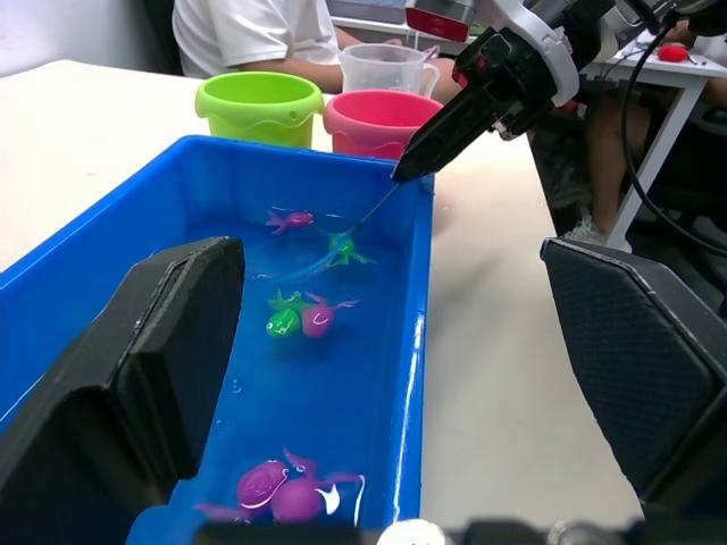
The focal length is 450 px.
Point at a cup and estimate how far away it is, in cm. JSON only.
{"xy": [369, 65], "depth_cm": 49.2}
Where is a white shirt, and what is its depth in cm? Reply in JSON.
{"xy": [223, 34], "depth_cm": 86.1}
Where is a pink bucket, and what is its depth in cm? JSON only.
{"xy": [384, 130], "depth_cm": 32.8}
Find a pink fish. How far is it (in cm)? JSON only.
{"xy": [299, 220], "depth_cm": 35.2}
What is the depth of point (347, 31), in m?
1.142
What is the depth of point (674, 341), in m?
0.061
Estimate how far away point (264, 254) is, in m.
0.337
